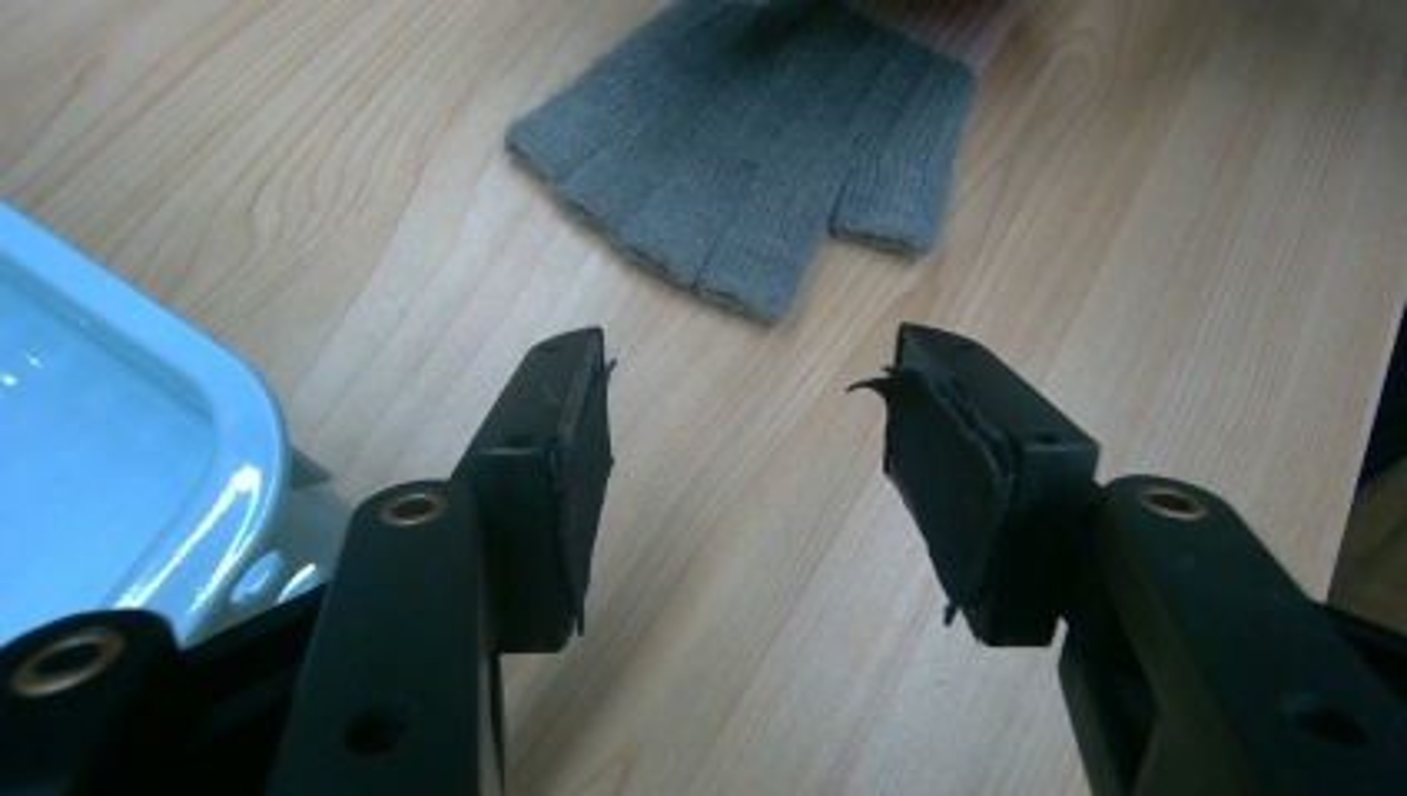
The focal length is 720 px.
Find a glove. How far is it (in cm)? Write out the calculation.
Position in the image: (748, 150)
Edges: (592, 68), (939, 228)
Size in the image = √((939 − 592)² + (228 − 68)²) = 382 px
Actual size ≈ 10.9 cm
Distance = focal length × actual size ÷ size in the image = 720 × 10.9 ÷ 382 = 20.5 cm
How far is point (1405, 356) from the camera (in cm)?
23.1
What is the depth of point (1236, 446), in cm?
19.0
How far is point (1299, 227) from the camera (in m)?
0.219
